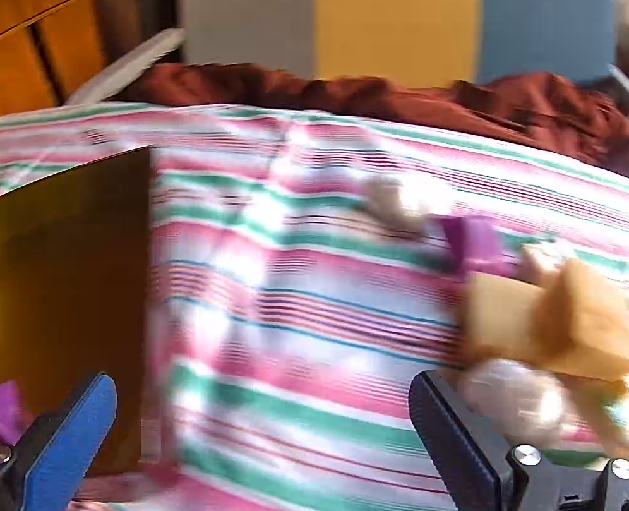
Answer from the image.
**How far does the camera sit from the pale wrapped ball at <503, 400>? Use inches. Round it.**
Estimated at 7 in.

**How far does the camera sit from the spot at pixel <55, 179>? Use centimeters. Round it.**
About 31 cm.

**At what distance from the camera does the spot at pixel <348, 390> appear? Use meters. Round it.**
The camera is 0.22 m from the spot at pixel <348, 390>.

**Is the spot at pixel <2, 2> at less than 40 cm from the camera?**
no

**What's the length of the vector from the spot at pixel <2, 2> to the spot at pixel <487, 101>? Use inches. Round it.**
Roughly 50 in in a straight line.

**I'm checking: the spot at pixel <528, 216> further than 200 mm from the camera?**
yes

